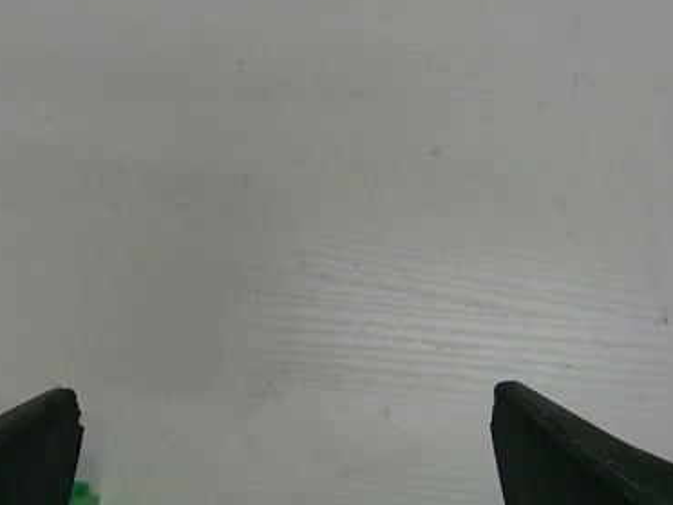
The distance between the lens and point <568, 66> is 35 centimeters.
Measured from the camera, point <20, 411> is 12 centimeters away.
Measured point to point, point <20, 411> and point <293, 286> are 19 centimeters apart.
The segment joining point <134, 33> and point <568, 66> has a length of 21 centimeters.
